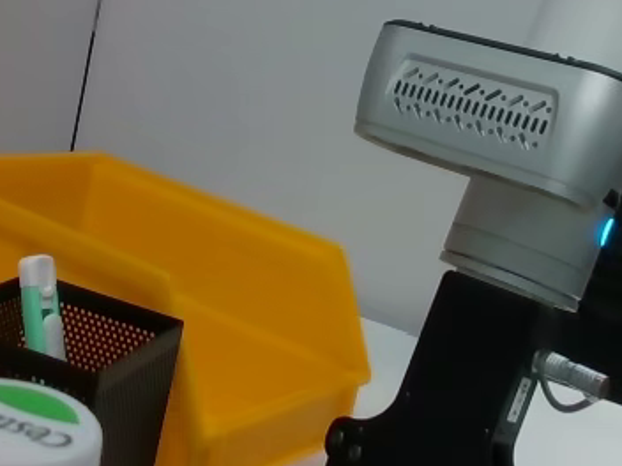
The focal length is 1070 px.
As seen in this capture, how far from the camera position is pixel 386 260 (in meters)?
0.86

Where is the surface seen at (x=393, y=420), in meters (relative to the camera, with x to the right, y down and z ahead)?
(0.029, 0.067, 0.386)

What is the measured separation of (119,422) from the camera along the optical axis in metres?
0.39

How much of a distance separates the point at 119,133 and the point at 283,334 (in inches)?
14.84

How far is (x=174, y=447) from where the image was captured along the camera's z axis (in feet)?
1.49

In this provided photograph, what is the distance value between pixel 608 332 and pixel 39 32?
151.2 cm

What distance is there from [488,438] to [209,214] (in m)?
0.27

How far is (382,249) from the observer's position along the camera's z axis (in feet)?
2.81

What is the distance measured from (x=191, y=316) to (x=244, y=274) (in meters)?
0.04

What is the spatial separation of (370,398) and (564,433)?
131 millimetres

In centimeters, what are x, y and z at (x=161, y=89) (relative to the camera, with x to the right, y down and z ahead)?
(-12.2, -11.8, 87.7)

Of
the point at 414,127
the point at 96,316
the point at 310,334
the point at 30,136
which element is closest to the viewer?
the point at 414,127

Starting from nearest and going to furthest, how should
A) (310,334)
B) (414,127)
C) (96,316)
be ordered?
(414,127), (96,316), (310,334)

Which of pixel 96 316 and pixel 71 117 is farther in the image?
pixel 71 117

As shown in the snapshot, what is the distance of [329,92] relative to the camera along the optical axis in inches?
33.16

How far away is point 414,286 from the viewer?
0.86 meters

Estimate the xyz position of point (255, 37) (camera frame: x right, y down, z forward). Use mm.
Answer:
(-44, -155, 849)

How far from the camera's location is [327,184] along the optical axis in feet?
2.81

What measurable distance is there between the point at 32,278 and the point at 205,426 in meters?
0.09

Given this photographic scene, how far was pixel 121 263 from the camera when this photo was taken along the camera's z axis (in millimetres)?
458

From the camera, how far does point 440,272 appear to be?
2.785 ft

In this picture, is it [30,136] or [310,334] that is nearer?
[310,334]

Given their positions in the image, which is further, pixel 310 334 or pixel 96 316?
pixel 310 334
